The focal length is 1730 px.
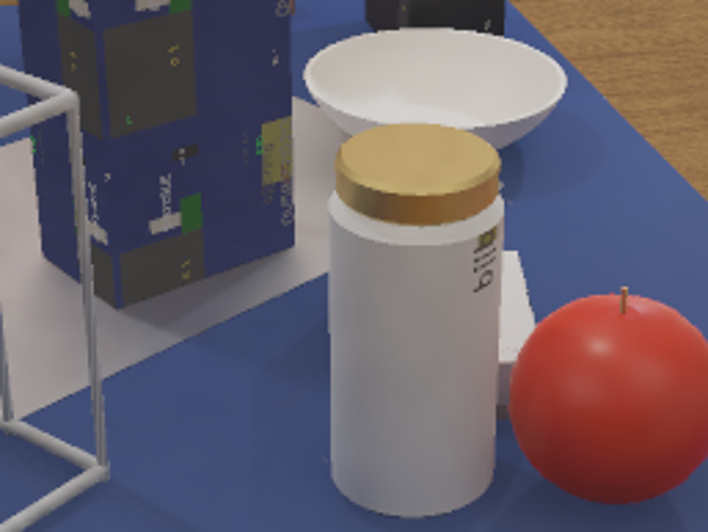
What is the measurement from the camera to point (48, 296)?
2.639 ft

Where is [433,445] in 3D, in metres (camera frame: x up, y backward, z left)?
(-0.065, -0.632, -0.029)

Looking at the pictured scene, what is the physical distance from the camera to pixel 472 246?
1.965 feet

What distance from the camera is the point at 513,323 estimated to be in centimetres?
72.4

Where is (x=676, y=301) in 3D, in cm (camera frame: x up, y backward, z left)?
(-1.7, -79.8, -15.0)

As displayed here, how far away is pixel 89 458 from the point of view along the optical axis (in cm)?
68.0

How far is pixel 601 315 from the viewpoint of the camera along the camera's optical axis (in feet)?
2.093

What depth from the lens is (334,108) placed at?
0.905 metres

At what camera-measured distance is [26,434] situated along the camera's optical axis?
2.289 ft

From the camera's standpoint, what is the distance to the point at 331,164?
927 mm

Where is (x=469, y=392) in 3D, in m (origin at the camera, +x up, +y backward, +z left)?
(-0.046, -0.628, -0.042)

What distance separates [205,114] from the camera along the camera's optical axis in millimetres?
780
